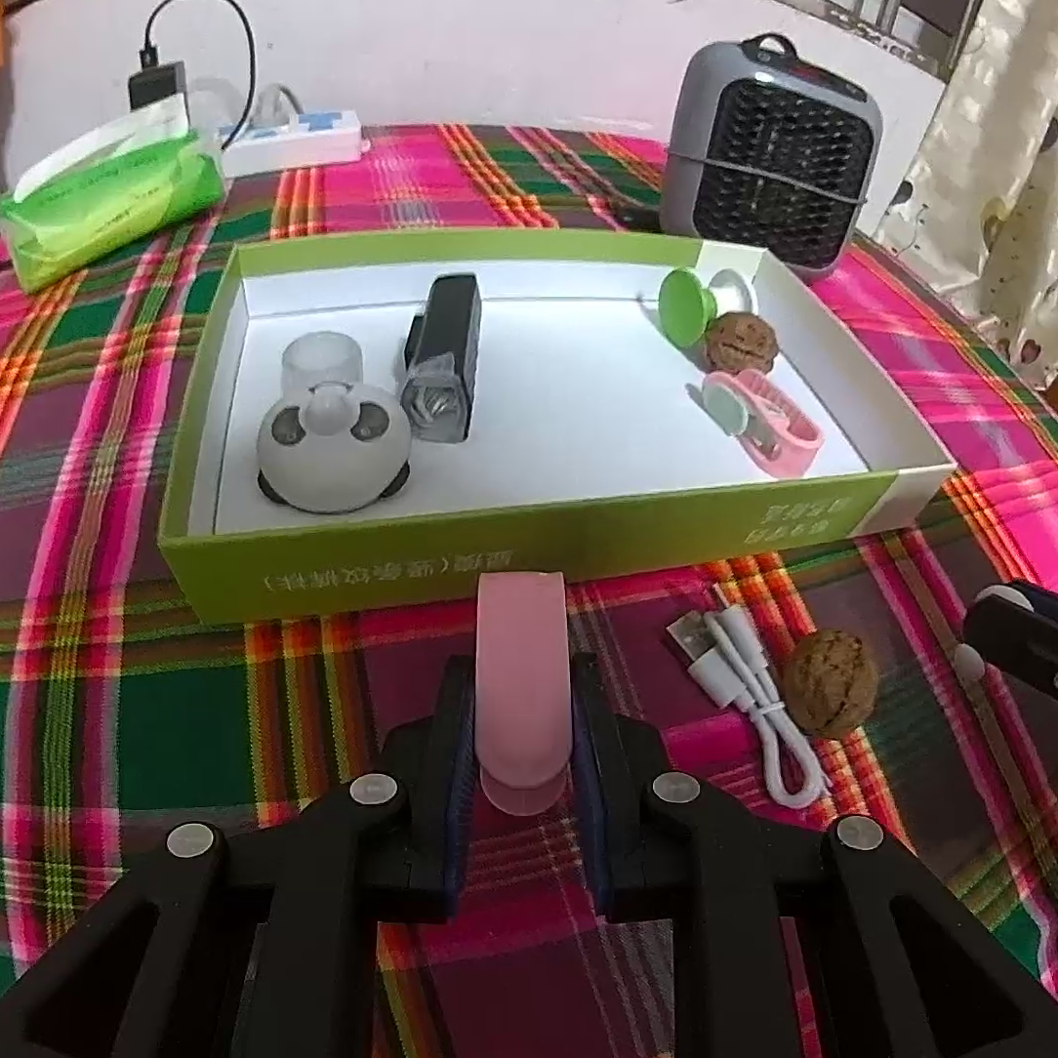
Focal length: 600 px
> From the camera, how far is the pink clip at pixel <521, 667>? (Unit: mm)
108 millimetres
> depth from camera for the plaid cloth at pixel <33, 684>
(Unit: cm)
12.0 centimetres
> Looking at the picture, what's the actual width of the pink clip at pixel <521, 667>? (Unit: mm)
17 millimetres
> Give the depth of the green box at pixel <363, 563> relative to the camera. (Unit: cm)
13.2 centimetres
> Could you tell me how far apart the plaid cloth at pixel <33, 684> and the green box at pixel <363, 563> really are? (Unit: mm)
104 millimetres
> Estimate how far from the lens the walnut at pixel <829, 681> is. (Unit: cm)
13.0 centimetres
